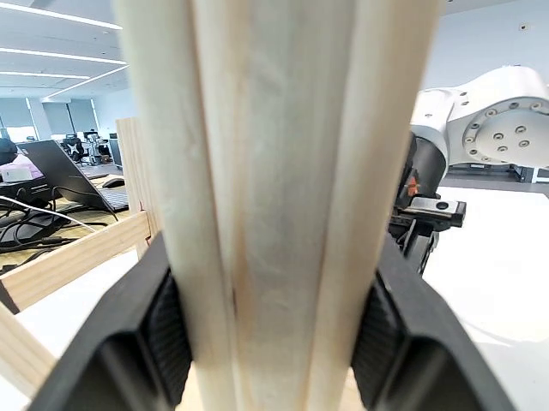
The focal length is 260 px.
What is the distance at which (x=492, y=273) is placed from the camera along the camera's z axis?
36.4 centimetres

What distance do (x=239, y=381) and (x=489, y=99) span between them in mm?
247

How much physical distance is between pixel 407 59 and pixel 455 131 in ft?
0.705

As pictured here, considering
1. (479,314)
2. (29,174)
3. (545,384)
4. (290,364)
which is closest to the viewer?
(290,364)

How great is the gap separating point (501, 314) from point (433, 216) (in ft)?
0.677

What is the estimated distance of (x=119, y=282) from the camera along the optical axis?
0.060 metres

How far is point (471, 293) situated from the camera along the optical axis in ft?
1.074

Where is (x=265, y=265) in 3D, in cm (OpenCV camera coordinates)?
(-0.2, 1.2, 5.7)

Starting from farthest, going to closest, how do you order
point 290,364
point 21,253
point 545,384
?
point 21,253
point 545,384
point 290,364

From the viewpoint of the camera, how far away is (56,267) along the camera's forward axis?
190 millimetres

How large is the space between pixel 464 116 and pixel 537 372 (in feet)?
0.748

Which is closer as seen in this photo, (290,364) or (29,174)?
(290,364)

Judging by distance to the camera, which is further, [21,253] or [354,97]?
[21,253]

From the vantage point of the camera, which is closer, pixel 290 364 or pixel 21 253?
pixel 290 364

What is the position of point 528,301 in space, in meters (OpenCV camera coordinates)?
(0.304, 0.107, 0.306)

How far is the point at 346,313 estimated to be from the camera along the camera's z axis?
62mm

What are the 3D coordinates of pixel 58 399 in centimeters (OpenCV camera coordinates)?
(-3.4, 3.0, 4.1)

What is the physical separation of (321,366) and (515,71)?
0.266 m

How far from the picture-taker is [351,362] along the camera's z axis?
0.236ft

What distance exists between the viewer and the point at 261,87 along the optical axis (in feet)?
0.136

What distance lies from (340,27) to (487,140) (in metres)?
0.231

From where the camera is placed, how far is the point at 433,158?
8.20 inches

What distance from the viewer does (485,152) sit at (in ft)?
0.684
